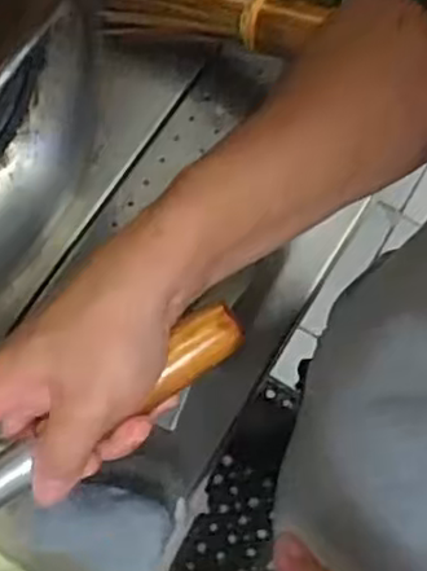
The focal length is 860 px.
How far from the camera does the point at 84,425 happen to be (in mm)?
371

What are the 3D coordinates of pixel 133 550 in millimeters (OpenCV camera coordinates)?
(-50, 165, 536)

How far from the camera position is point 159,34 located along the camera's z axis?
765 mm

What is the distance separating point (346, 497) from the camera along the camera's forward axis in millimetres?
455

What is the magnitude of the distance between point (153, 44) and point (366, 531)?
19.42 inches

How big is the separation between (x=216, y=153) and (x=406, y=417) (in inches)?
5.87

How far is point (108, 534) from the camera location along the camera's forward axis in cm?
52.6

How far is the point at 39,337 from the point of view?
37.2 centimetres

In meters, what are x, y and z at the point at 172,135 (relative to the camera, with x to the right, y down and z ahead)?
(-0.037, -0.133, 0.763)

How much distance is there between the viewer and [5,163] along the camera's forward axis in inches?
25.75

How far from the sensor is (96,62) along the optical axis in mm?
772

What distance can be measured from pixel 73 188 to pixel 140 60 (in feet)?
0.480

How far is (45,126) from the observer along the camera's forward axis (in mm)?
682

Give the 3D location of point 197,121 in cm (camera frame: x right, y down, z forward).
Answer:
(-1.5, -14.6, 76.9)

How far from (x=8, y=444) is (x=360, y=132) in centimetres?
23.0

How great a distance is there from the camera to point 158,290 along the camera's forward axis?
1.277 ft

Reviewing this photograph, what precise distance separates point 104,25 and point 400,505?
1.690ft
